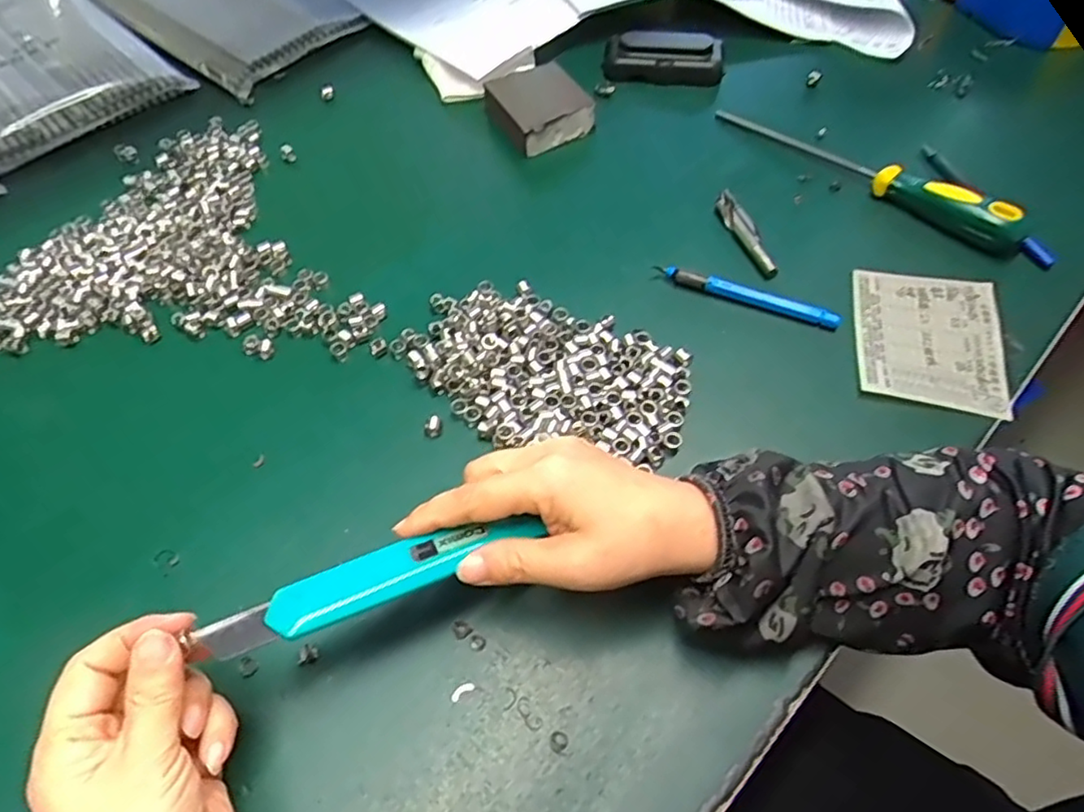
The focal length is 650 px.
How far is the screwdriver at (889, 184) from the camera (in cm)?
49.6
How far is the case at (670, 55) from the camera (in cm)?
56.8
